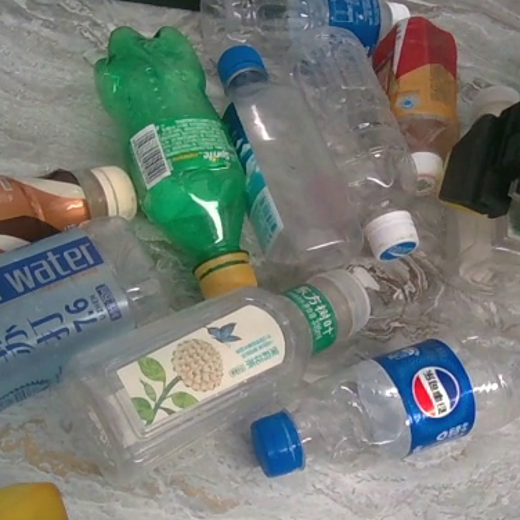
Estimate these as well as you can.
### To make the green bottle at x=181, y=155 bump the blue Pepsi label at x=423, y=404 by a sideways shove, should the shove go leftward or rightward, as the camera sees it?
Rightward

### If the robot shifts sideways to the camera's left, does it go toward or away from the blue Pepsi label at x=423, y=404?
Away from

